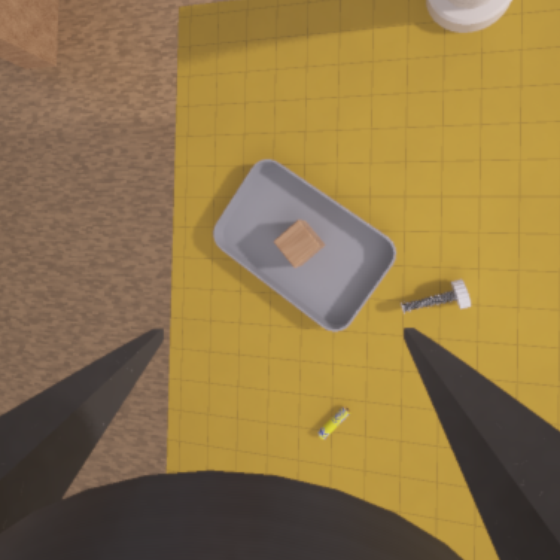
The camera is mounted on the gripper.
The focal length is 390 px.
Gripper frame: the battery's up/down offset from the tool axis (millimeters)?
Jog 226mm down.

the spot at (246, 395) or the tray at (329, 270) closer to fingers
That's the tray.

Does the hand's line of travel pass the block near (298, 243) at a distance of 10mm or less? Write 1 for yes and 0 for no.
0

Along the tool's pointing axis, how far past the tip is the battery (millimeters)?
Around 250mm to go.

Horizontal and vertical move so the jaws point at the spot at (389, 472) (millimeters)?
Slide 101mm to the right and 278mm down.

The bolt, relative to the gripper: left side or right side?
My answer: right.

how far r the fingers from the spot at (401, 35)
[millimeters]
Close to 405mm.

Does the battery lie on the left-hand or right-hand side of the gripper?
I'd say right.

